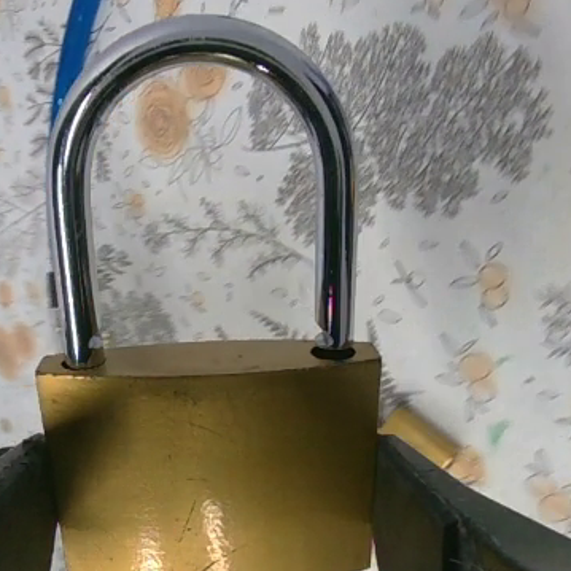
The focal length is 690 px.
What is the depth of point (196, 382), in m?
0.128
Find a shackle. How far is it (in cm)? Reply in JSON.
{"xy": [185, 40], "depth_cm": 11.5}
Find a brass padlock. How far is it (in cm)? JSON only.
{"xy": [209, 435], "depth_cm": 13.1}
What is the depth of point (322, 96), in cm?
11.7
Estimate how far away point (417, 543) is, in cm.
10.9
